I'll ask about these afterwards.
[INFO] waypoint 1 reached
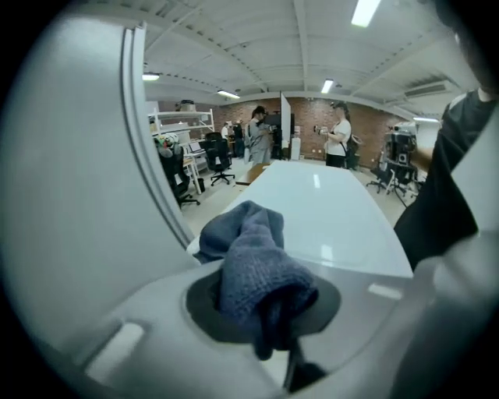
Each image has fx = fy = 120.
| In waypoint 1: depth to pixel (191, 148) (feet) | 8 |
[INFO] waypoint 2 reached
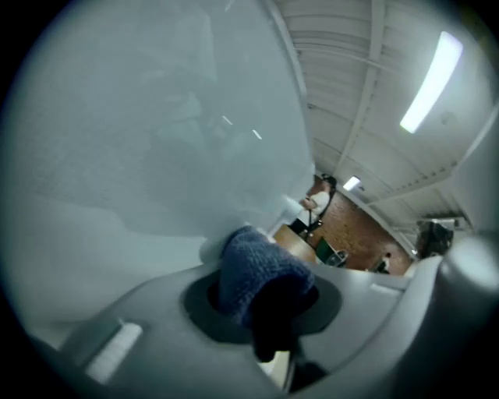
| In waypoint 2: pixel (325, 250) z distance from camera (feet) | 10 |
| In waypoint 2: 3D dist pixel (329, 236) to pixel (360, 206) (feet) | 5 |
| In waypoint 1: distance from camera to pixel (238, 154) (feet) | 15 |
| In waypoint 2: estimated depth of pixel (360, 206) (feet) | 11 |
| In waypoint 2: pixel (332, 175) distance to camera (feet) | 13 |
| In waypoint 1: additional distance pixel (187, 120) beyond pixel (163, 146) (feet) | 8 |
